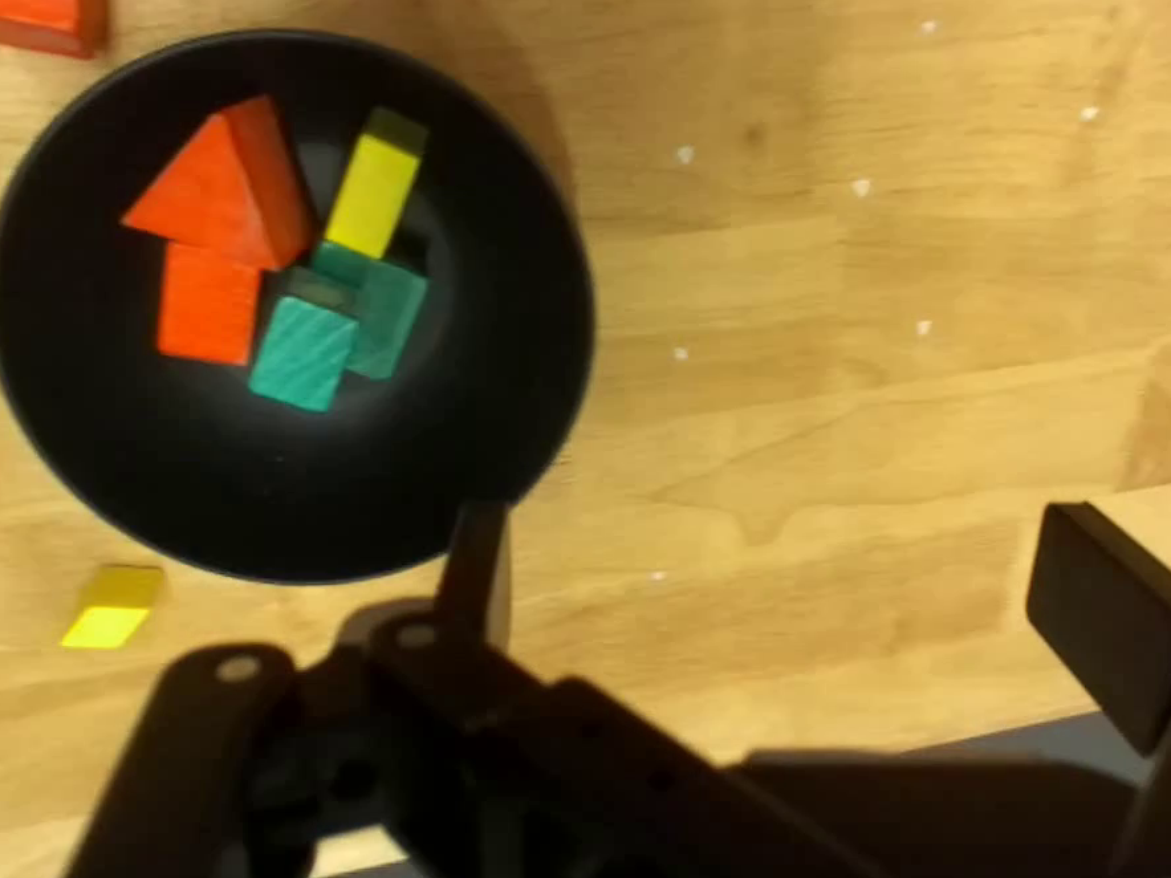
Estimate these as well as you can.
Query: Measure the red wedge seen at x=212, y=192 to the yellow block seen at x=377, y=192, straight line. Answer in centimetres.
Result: 4.7
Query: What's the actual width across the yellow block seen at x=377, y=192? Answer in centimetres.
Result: 1.9
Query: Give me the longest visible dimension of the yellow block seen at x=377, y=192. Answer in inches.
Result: 1.7
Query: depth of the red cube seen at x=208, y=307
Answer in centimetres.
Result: 29.8
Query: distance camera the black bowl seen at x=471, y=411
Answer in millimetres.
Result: 352
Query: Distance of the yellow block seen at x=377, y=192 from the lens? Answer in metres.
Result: 0.299
